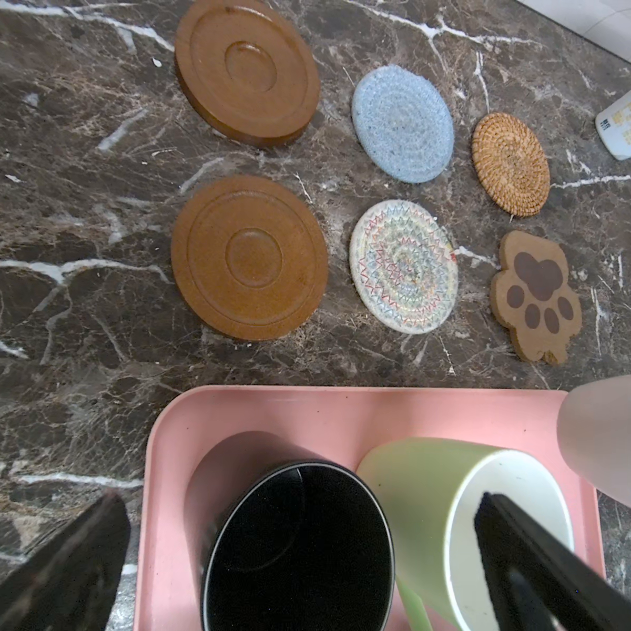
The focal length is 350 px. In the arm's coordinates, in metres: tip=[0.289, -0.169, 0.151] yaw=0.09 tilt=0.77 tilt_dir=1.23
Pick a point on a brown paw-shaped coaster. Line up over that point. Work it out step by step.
Brown paw-shaped coaster: at (533, 298)
Spot straight below the gripper: (259, 480)
Error right in the picture ~ 0.293 m
Error up in the picture ~ 0.117 m
Picture right, in the arm's axes = (cos(yaw), sin(yaw)) = (cos(0.09), sin(0.09)) = (0.996, 0.090)
Picture up, in the arm's axes = (-sin(yaw), cos(yaw)) = (-0.090, 0.996)
Move = error right * picture right + error up * picture up = 0.293 * (0.996, 0.090) + 0.117 * (-0.090, 0.996) = (0.281, 0.143) m
Goal = tip + move = (0.289, -0.169) + (0.281, 0.143) = (0.570, -0.026) m
Distance to move = sqrt(0.281**2 + 0.143**2) = 0.315 m
Lined up already (within 0.02 m)? 0.315 >= 0.02, so no
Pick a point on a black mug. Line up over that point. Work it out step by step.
Black mug: at (288, 535)
Spot straight below the gripper: (259, 480)
Error right in the picture ~ 0.043 m
Error up in the picture ~ -0.049 m
Picture right, in the arm's axes = (cos(yaw), sin(yaw)) = (cos(0.09), sin(0.09)) = (0.996, 0.090)
Picture up, in the arm's axes = (-sin(yaw), cos(yaw)) = (-0.090, 0.996)
Move = error right * picture right + error up * picture up = 0.043 * (0.996, 0.090) + (-0.049) * (-0.090, 0.996) = (0.047, -0.045) m
Goal = tip + move = (0.289, -0.169) + (0.047, -0.045) = (0.336, -0.214) m
Distance to move = sqrt(0.047**2 + (-0.045)**2) = 0.065 m
Lined up already (within 0.02 m)? 0.065 >= 0.02, so no
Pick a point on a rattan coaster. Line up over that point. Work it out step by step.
Rattan coaster: at (509, 156)
Spot straight below the gripper: (259, 480)
Error right in the picture ~ 0.280 m
Error up in the picture ~ 0.257 m
Picture right, in the arm's axes = (cos(yaw), sin(yaw)) = (cos(0.09), sin(0.09)) = (0.996, 0.090)
Picture up, in the arm's axes = (-sin(yaw), cos(yaw)) = (-0.090, 0.996)
Move = error right * picture right + error up * picture up = 0.280 * (0.996, 0.090) + 0.257 * (-0.090, 0.996) = (0.256, 0.281) m
Goal = tip + move = (0.289, -0.169) + (0.256, 0.281) = (0.545, 0.112) m
Distance to move = sqrt(0.256**2 + 0.281**2) = 0.380 m
Lined up already (within 0.02 m)? 0.380 >= 0.02, so no
